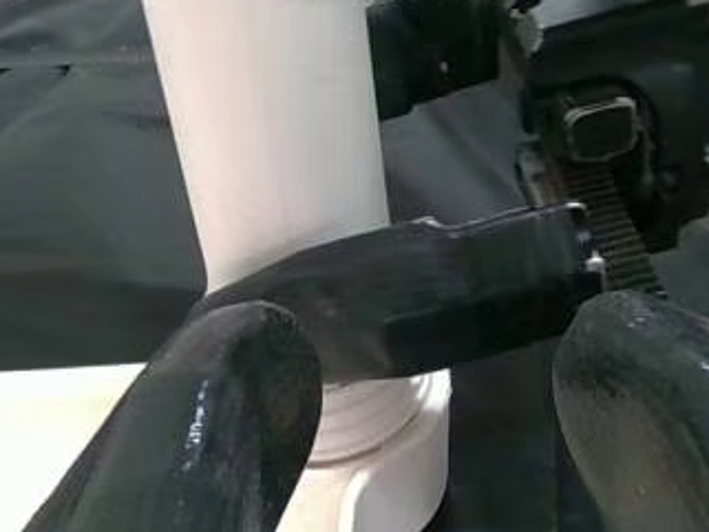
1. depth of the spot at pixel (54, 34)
I'd say 47.7 cm.
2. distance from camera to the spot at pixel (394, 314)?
13.6 cm or so.
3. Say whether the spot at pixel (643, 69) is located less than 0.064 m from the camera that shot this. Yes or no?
No.
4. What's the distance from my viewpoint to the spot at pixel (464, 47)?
It's roughly 19.2 cm from the lens.
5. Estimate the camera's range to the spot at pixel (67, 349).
25.7 cm.
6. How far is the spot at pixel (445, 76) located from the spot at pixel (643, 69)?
Somewhere around 5.3 cm.
